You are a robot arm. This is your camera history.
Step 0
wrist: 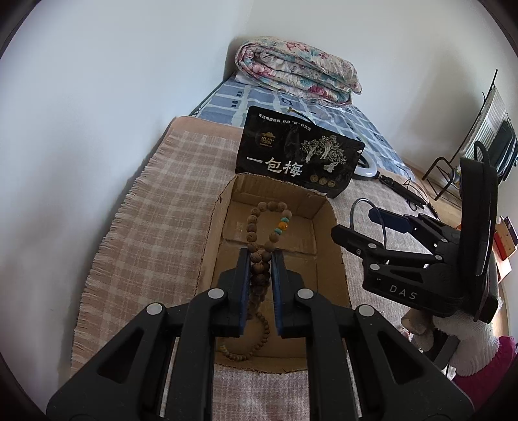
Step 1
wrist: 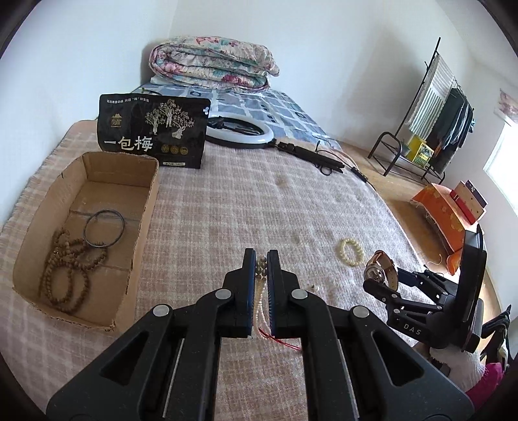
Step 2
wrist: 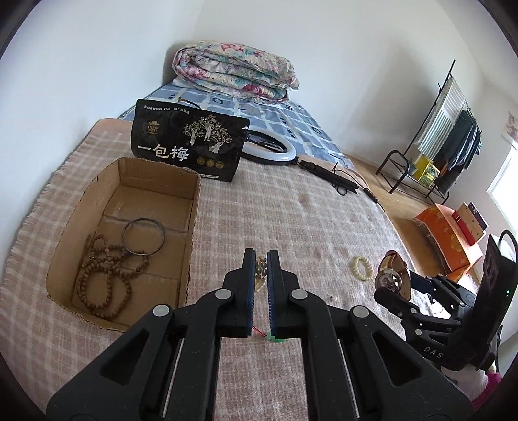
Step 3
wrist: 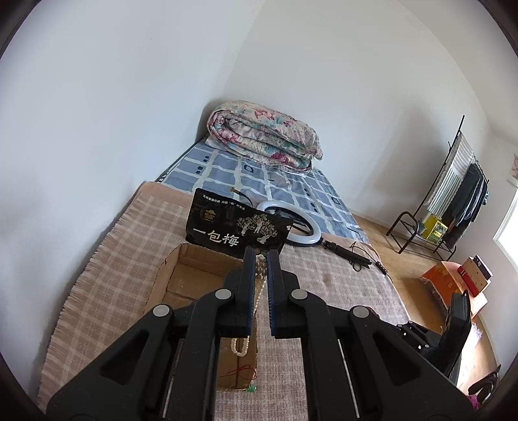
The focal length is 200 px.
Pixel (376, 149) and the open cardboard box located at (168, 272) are 199.9 centimeters apart.
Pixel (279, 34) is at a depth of 115.6 centimeters.
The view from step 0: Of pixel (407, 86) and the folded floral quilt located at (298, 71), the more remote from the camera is pixel (407, 86).
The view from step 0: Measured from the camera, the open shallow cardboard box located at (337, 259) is 25.5 centimeters away.
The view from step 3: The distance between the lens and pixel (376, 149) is 167.6 centimeters.
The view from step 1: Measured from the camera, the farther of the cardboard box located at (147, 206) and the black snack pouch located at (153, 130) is the black snack pouch.
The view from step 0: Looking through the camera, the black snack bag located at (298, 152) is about 36.4 centimeters away.
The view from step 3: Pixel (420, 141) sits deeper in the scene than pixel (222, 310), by 152.8 centimeters.
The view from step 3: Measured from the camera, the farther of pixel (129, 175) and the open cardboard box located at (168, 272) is pixel (129, 175).
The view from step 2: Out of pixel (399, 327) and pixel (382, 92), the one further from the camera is pixel (382, 92).
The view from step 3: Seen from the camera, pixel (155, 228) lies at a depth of 45.2 centimeters.
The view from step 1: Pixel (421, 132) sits 152.0 centimeters from the camera.
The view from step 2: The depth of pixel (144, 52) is 51.9 centimeters.
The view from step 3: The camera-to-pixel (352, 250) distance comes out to 69.0 centimeters.
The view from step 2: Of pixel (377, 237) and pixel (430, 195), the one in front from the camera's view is pixel (377, 237).
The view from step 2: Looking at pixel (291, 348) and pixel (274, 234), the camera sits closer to pixel (291, 348).
